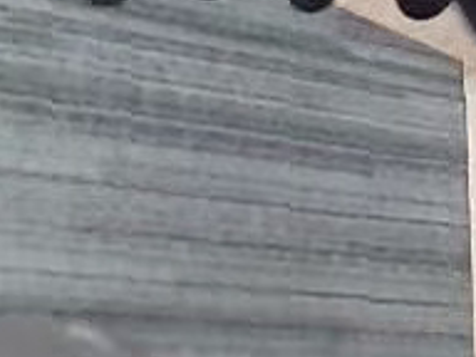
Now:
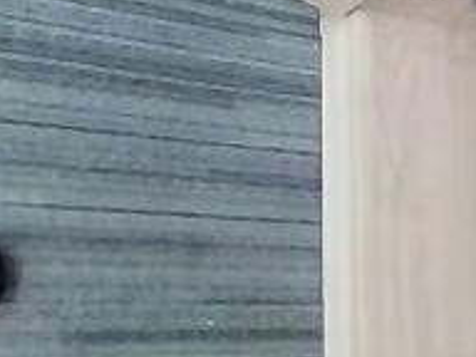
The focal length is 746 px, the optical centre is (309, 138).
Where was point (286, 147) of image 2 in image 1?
[430, 219]
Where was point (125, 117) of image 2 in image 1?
[256, 184]
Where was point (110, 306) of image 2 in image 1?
out of view
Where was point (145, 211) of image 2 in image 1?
[278, 291]
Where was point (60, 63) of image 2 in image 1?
[189, 124]
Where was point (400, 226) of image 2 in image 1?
out of view
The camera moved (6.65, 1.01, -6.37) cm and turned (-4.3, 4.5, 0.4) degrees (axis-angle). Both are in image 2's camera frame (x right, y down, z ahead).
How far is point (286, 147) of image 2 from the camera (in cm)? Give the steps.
Same point in image 1: (430, 219)
Lens distortion: small
With the camera's turn undone = (430, 219) rotated by (4.3, -4.5, -0.4) degrees = (370, 162)
Parallax in x = 370 - 286 = 84 px
Pixels from centre = 370 - 309 = 61 px
Depth = (focal length · move right - pixels from centre · move ahead) / parallax = (746 · 6.65 - 61 · (-6.37)) / 84 = (4960.9 - (-388.57)) / 84 = 5349.47 / 84 = 63.7 cm
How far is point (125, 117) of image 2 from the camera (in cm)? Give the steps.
Same point in image 1: (256, 184)
Lens distortion: small
With the camera's turn undone = (256, 184) rotated by (4.3, -4.5, -0.4) degrees = (197, 129)
Parallax in x = 197 - 125 = 72 px
Pixels from centre = 197 - 309 = -112 px
Depth = (focal length · move right - pixels from centre · move ahead) / parallax = (746 · 6.65 - (-112) · (-6.37)) / 72 = (4960.9 - 713.44) / 72 = 4247.46 / 72 = 59.0 cm
